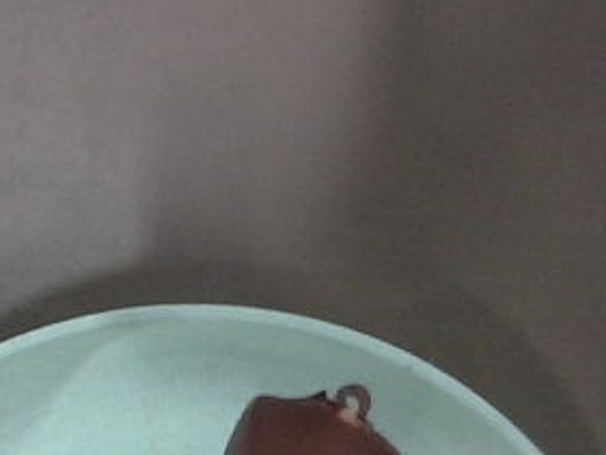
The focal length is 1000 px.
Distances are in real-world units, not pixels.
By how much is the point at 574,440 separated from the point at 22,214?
140 mm

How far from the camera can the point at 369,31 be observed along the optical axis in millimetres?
222

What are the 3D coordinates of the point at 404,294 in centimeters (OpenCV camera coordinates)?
(2.3, 1.5, 23.3)

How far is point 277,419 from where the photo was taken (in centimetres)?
15.4

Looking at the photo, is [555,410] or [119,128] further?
[555,410]

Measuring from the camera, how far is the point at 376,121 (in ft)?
0.740

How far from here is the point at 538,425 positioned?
24.2 centimetres

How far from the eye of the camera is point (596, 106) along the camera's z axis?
0.756 feet

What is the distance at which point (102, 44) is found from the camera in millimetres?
216

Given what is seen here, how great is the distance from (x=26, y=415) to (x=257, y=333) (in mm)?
57

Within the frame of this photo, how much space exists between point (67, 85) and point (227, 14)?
0.038m

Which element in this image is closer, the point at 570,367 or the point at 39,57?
the point at 39,57

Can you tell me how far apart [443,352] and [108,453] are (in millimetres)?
81

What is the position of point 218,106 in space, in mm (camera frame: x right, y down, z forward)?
(-19, -27, 221)

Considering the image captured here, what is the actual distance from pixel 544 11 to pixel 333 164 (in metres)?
0.058

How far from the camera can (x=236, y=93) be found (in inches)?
8.70

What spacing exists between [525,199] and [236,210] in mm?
66

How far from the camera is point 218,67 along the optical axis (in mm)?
220

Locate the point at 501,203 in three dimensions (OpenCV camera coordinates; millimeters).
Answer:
(45, -5, 232)

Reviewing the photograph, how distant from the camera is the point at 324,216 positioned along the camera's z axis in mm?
228
